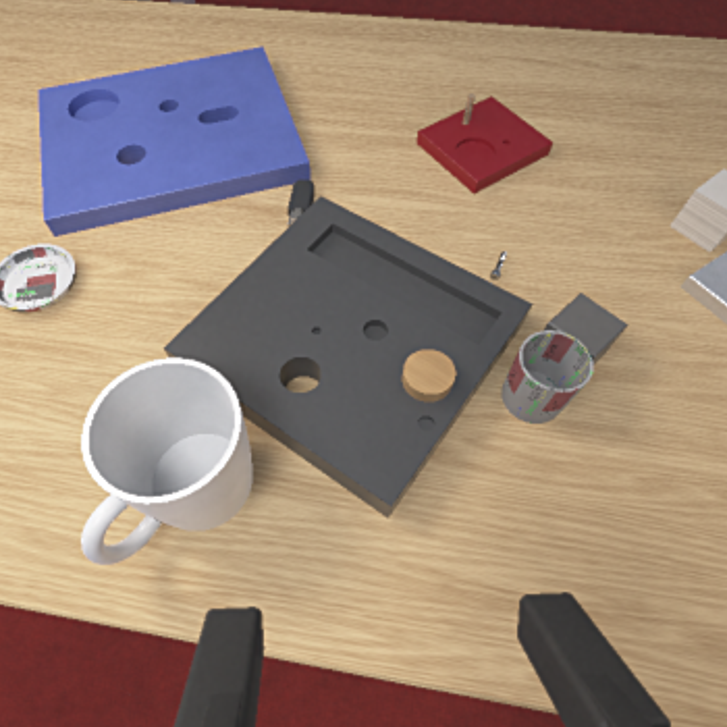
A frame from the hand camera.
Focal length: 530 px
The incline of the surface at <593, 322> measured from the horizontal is 0 deg.
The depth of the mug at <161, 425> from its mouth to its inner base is 7.7 centimetres.
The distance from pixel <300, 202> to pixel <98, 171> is 17.0 centimetres.
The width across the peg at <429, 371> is 3.1 centimetres.
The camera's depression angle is 59 deg.
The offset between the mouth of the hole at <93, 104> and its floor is 1.1 centimetres.
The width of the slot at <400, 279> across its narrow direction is 3.1 centimetres.
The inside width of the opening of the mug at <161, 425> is 7.1 centimetres.
